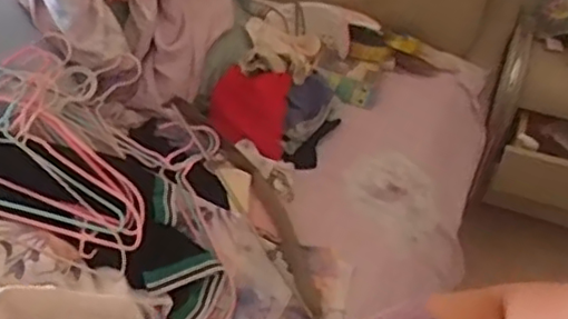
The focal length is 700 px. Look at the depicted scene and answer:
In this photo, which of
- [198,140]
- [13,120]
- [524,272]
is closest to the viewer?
[13,120]

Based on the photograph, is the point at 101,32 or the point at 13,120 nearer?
the point at 13,120

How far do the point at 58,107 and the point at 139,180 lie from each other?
0.543 feet

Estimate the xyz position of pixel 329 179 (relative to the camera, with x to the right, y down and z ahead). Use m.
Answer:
(0.078, 0.034, 1.235)

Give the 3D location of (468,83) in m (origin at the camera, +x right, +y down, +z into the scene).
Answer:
(0.389, -0.162, 1.495)

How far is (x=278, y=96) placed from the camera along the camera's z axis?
4.115 ft

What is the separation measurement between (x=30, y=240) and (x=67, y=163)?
0.124 meters

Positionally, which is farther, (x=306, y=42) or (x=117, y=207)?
(x=306, y=42)

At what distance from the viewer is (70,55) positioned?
43.86 inches

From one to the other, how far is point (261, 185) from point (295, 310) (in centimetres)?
21.0

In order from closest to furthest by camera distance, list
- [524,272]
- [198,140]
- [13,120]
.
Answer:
[13,120]
[198,140]
[524,272]

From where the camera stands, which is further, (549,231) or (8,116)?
(549,231)

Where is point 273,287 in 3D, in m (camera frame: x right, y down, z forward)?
(-0.017, 0.191, 1.069)

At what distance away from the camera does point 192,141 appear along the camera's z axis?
3.658 ft

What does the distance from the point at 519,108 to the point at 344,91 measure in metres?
0.450

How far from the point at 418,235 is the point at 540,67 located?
519 millimetres

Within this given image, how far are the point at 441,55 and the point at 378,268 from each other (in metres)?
0.517

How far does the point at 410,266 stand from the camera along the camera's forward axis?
1.220m

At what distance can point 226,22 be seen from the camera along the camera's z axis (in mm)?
1322

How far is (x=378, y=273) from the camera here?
3.807ft

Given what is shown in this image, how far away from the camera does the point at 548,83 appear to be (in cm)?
151.8

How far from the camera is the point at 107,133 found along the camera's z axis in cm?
107.3

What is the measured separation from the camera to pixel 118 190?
3.362ft
